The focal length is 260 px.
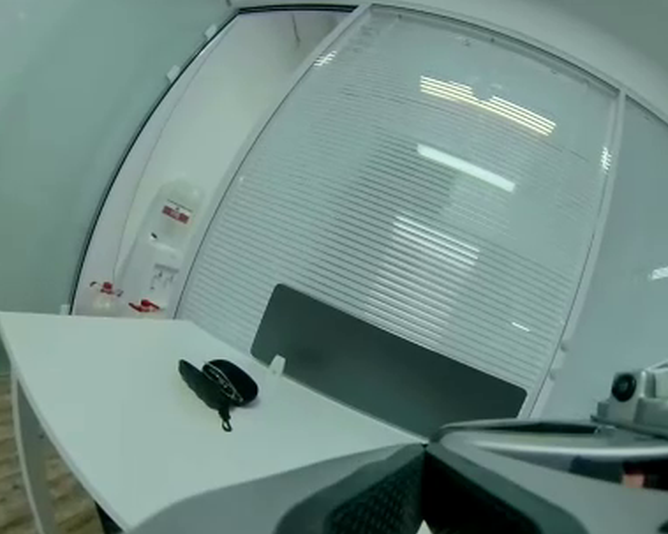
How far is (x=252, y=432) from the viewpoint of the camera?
0.430m

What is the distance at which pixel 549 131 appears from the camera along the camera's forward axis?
70.8 cm

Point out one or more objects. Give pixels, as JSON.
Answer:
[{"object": "glasses case", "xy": [219, 385]}]

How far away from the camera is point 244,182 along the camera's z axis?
3.175 feet

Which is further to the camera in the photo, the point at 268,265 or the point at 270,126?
the point at 270,126

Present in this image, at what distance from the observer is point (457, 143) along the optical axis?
0.784 metres

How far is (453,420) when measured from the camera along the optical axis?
55.5 cm

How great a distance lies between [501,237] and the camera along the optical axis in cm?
66.7

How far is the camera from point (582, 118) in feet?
2.242

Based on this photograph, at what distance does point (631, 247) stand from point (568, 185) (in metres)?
0.298

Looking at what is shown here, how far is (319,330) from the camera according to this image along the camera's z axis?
28.16 inches

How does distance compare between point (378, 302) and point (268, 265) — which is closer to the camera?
point (378, 302)

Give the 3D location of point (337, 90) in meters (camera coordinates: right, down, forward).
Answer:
(-0.020, -0.665, 0.975)

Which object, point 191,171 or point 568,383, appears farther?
point 191,171

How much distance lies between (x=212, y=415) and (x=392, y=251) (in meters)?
0.581

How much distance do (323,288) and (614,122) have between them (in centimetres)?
127.1

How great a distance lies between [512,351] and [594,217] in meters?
0.529

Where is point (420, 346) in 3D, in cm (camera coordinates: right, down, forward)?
(21.0, 19.8, 62.2)
